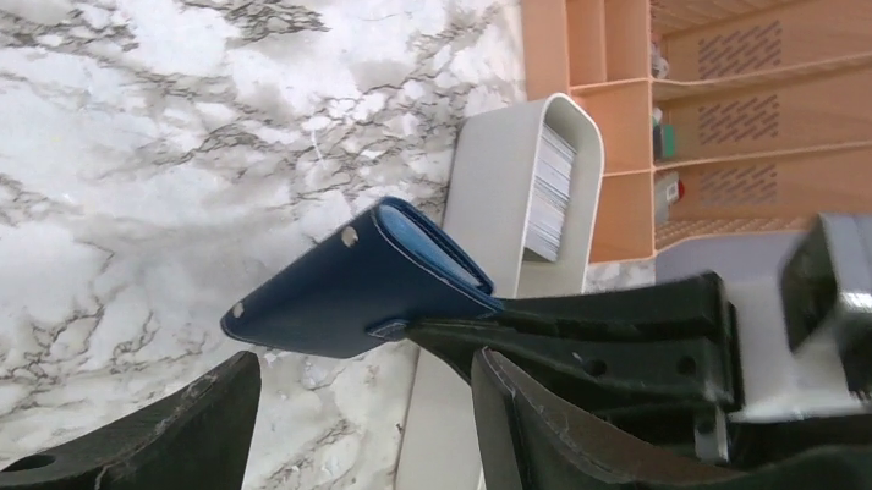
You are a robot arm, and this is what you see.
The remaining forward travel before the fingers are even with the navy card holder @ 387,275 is 0.057 m.
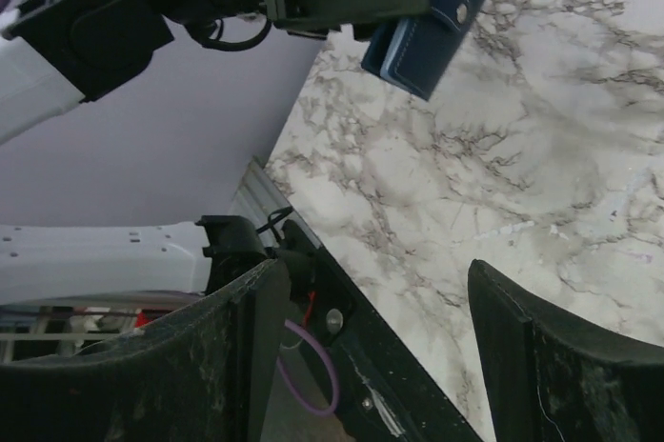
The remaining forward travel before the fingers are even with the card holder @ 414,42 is 0.150 m.
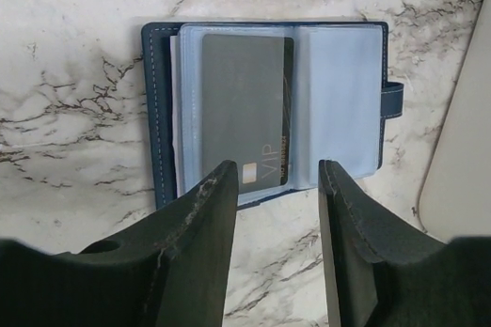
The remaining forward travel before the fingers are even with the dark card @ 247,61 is 0.076 m.
